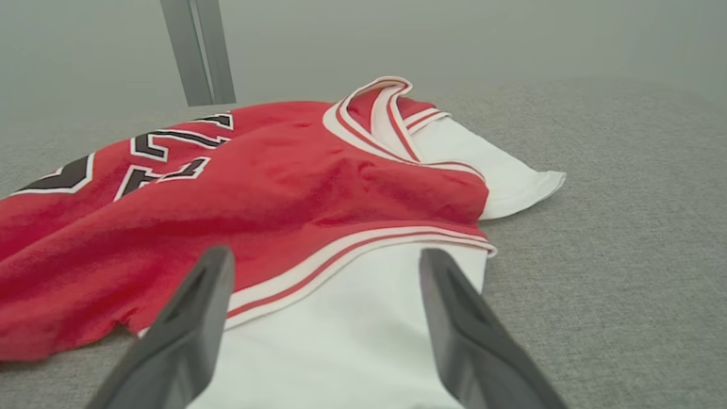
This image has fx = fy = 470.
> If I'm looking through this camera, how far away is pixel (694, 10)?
approximately 71.0 cm
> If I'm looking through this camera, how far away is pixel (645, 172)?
approximately 30.5 cm
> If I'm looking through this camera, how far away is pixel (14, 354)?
approximately 17.2 cm
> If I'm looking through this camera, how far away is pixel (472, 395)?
approximately 7.8 cm
